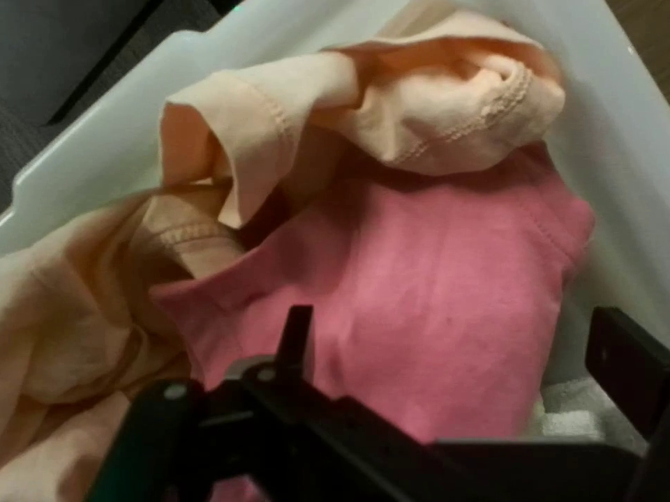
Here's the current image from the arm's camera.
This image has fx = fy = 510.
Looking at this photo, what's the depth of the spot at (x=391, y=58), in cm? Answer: Roughly 15.6 centimeters from the viewpoint.
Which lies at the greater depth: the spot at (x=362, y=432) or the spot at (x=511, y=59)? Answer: The spot at (x=511, y=59) is further away.
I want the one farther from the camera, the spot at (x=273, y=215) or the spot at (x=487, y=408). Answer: Looks like the spot at (x=273, y=215).
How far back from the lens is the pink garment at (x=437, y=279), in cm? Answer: The depth is 16.1 centimeters.
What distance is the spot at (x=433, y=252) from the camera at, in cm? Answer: Around 16.3 centimeters.
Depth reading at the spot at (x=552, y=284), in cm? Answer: I'd estimate 16.5 centimeters.
